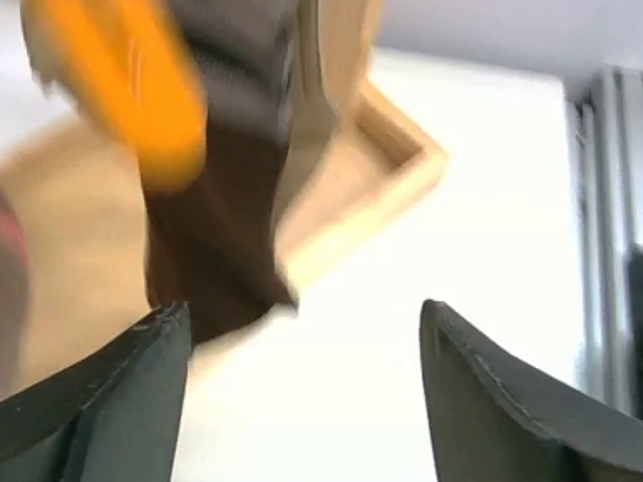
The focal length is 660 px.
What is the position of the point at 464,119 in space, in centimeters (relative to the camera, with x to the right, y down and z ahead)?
(13.8, -11.7, 63.6)

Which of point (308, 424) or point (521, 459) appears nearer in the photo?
point (521, 459)

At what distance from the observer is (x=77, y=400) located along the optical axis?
0.088 meters

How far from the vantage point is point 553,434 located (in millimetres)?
76

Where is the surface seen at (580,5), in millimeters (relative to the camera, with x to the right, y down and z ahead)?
(240, -219, 611)

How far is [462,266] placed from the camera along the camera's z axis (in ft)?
1.832

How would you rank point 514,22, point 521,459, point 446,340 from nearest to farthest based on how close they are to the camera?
point 521,459, point 446,340, point 514,22

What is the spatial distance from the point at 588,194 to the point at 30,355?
50.1 centimetres

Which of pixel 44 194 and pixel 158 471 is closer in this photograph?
pixel 158 471

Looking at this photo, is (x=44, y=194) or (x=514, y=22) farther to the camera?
(x=514, y=22)

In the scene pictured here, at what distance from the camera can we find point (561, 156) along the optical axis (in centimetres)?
62.4

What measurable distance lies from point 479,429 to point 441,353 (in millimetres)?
27

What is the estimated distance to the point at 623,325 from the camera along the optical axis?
53.4 centimetres

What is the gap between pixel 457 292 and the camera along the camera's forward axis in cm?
54.8

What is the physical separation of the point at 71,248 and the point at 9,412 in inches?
18.85

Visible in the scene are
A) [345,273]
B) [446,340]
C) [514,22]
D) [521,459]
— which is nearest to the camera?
[521,459]

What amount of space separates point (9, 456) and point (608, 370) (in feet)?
1.739

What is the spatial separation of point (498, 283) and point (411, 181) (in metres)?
0.114

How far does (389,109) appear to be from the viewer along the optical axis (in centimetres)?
57.1

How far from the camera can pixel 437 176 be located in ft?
1.867

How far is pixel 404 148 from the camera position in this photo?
0.574 meters

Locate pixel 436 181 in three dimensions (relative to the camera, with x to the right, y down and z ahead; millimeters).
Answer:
(100, -52, 578)

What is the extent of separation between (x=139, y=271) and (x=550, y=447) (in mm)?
488
